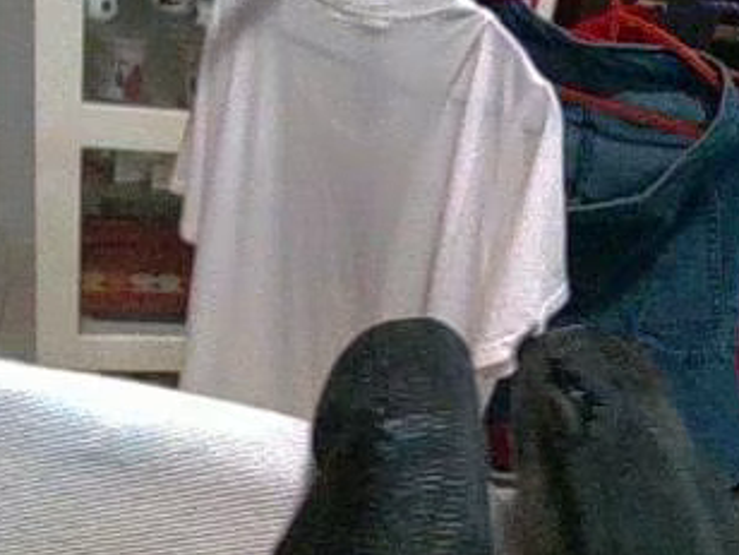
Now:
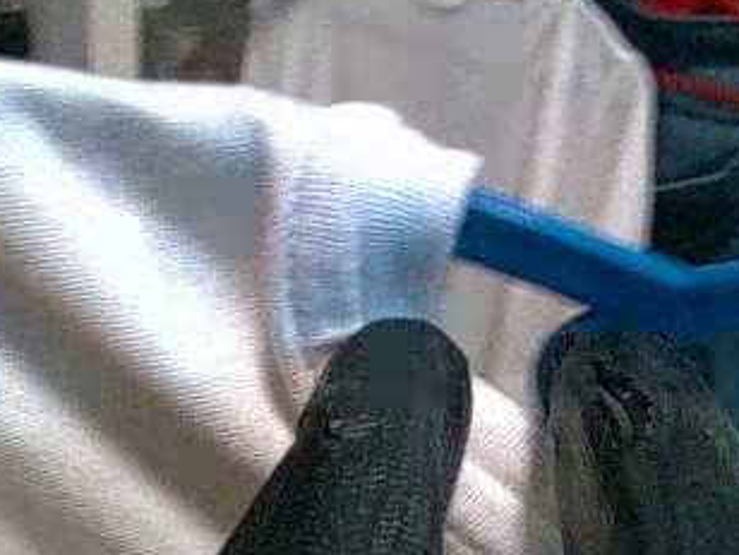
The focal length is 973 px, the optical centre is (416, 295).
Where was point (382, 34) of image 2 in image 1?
[320, 53]
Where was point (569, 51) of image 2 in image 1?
[488, 75]
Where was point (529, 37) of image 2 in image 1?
[451, 60]
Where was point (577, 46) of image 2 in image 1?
[495, 71]
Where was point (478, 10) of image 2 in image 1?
[406, 33]
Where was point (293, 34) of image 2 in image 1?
[241, 52]
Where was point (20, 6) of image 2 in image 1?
out of view
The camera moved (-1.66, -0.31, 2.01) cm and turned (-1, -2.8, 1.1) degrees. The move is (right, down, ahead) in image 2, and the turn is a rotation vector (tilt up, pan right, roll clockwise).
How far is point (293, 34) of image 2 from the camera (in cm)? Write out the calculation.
In image 1: (241, 52)
Lens distortion: small
With the camera's turn undone = (241, 52) rotated by (1, 2.8, -1.1) degrees = (284, 39)
Disparity in x = 284 - 293 = -9 px, too small to triangulate
Depth by eye ≈ 78.8 cm
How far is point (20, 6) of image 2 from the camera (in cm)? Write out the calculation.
In image 1: out of view, so can't triangulate
Depth by eye ≈ 67.8 cm
